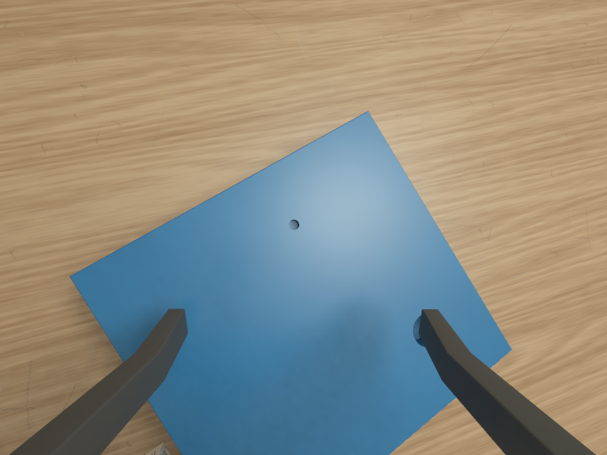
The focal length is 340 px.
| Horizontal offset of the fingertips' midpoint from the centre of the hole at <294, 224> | 4.8 centimeters |
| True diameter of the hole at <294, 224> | 0.6 centimeters |
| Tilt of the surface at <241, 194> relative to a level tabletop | 0° |
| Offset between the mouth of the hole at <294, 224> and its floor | 0.5 centimeters |
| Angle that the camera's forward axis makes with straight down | 13° |
